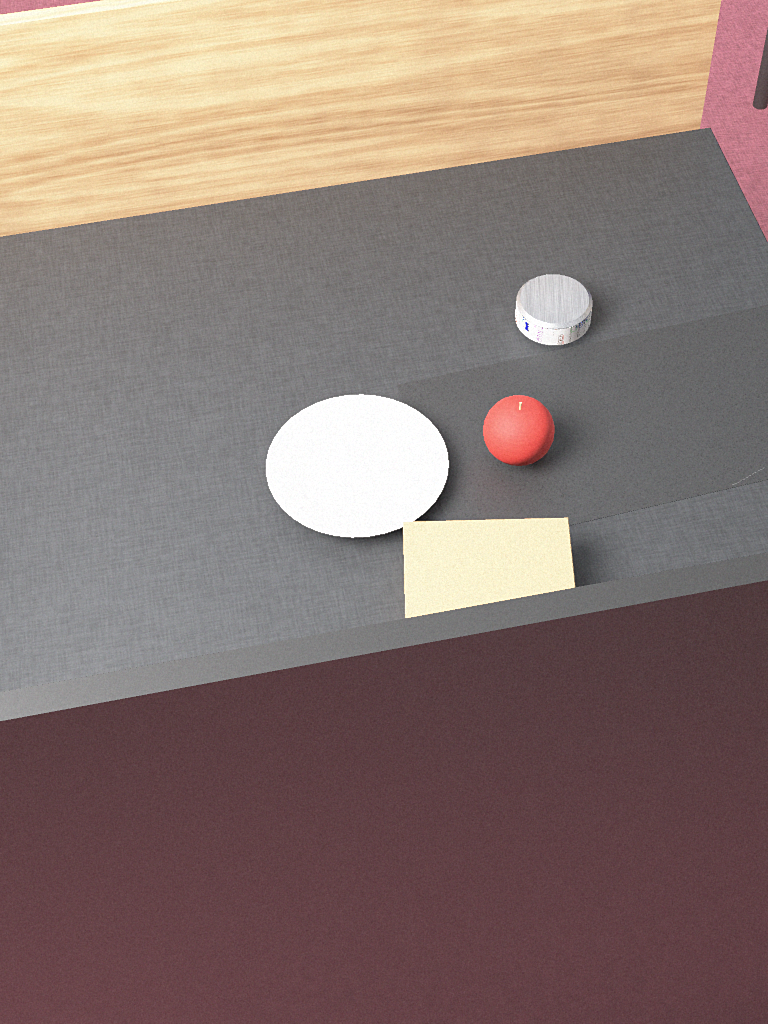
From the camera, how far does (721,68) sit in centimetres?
315.0

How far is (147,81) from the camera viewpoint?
185.3 centimetres

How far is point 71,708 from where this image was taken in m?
0.940

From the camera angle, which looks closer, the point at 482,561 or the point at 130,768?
the point at 130,768

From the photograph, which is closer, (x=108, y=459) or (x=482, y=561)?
(x=482, y=561)

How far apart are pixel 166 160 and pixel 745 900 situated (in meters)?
1.109

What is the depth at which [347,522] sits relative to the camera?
163.4 centimetres

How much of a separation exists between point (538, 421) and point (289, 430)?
0.873 feet

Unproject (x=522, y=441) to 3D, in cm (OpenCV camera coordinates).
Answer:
(14.2, -7.2, 163.7)

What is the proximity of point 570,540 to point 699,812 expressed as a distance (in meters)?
0.393

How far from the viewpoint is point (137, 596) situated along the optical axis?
159.9 centimetres

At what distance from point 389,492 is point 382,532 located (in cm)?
6.6

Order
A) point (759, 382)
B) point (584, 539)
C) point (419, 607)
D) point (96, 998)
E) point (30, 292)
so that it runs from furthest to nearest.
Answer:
point (30, 292)
point (759, 382)
point (584, 539)
point (419, 607)
point (96, 998)

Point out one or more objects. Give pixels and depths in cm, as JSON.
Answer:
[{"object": "can", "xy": [553, 309], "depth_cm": 177.5}]

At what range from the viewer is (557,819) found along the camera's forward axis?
119.3 centimetres

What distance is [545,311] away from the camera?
177.4 centimetres

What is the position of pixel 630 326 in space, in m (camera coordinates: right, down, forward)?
(0.278, -0.209, 1.805)

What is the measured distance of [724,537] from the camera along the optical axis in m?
1.624
